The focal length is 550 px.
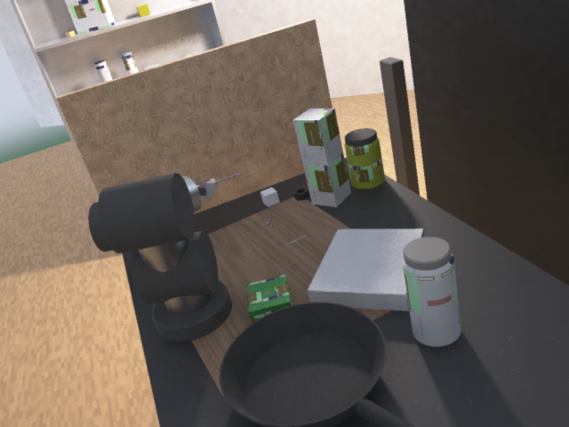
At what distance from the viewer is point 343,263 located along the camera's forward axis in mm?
966

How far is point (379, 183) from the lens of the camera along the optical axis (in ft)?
4.14

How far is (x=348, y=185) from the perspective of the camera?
1.26m

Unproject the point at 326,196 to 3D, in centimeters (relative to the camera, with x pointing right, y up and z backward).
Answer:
(9.5, 3.9, -122.5)

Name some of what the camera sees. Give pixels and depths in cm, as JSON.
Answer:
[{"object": "jar", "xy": [364, 158], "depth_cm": 122.5}, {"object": "box", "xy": [364, 269], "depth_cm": 93.5}, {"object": "pan", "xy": [307, 367], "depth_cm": 80.5}]

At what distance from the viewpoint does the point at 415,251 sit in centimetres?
74.5

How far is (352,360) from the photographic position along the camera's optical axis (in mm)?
797

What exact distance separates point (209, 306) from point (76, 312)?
5.776ft

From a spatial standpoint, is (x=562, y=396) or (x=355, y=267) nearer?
(x=562, y=396)

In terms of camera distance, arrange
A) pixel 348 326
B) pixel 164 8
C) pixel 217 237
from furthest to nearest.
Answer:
pixel 164 8, pixel 217 237, pixel 348 326

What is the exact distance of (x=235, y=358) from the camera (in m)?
0.82

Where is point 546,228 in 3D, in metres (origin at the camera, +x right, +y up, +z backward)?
(0.563, -0.032, -1.173)

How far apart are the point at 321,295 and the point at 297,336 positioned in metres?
0.09

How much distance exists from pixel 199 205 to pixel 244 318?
35.4 cm

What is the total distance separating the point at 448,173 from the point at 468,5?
18.07 inches

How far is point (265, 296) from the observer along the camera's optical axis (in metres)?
0.94

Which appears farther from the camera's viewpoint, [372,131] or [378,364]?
[372,131]

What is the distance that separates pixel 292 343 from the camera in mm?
858
